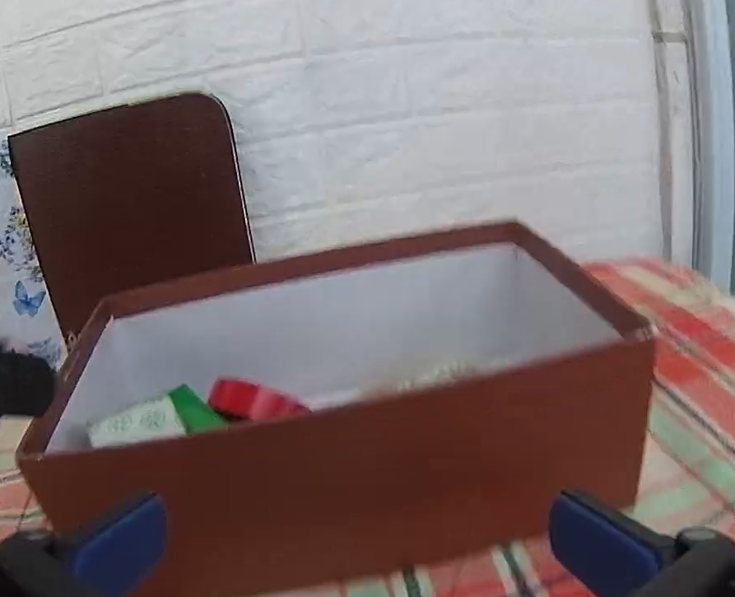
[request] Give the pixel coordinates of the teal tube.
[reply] Not in this picture.
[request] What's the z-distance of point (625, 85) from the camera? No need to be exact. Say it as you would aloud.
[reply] Five hundred eighty-seven millimetres.
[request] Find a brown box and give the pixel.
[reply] (350, 470)
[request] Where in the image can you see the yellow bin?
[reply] Not in the image.
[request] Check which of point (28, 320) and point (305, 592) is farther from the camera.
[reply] Point (28, 320).
